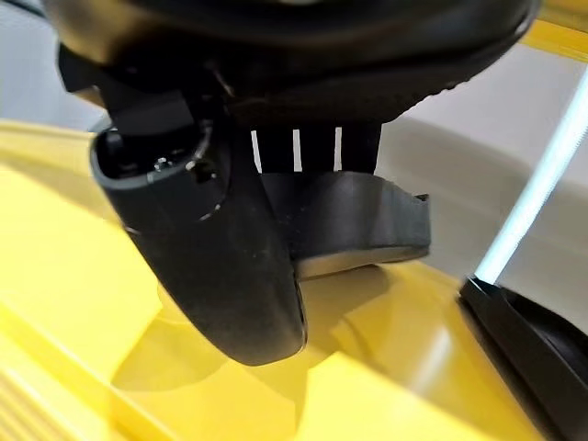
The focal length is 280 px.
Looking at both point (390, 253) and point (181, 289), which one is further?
point (390, 253)

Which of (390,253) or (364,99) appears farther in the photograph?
(390,253)

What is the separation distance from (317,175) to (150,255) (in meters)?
0.060

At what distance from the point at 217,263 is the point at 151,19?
0.160ft

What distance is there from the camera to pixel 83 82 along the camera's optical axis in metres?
0.055

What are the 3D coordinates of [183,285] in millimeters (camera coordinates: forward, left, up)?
(69, 27, -14)

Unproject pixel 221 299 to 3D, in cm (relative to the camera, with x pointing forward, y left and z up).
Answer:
(7.2, 1.9, -1.8)

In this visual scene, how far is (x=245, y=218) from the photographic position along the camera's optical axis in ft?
0.217

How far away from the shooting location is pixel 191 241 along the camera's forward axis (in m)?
0.064

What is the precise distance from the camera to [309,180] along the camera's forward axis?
0.319 ft

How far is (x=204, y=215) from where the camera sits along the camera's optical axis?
0.202 ft

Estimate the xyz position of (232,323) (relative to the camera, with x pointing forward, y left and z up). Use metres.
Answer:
(0.078, 0.017, -0.027)

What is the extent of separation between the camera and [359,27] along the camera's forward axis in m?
0.049

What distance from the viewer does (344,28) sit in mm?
49

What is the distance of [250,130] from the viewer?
0.073 metres

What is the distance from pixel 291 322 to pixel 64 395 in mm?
81

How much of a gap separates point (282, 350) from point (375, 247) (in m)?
0.048

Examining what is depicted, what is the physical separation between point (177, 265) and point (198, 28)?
48mm

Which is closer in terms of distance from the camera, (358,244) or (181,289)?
(181,289)

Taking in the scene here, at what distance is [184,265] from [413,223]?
0.338 ft

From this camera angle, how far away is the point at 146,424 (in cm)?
9.1
